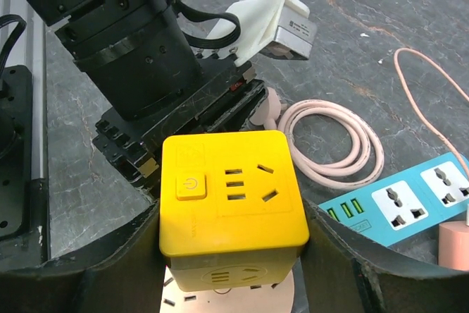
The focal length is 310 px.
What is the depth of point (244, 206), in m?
0.123
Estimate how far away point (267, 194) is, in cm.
12.5
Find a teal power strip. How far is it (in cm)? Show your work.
Position in the image: (407, 202)
Edges: (387, 177), (410, 235)
Size in pixels = √((410 − 387)² + (235 − 177)²) = 62 px
Actual size ≈ 4.9 cm
Depth = focal length × actual size ÷ size in pixels = 310 × 4.9 ÷ 62 = 24.5 cm
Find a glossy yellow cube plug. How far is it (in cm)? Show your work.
Position in the image: (234, 230)
Edges: (161, 215), (302, 204)
Size in pixels = √((302 − 161)² + (215 − 204)²) = 141 px
Actual size ≈ 5.7 cm
Depth = focal length × actual size ÷ size in pixels = 310 × 5.7 ÷ 141 = 12.5 cm
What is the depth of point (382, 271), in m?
0.065
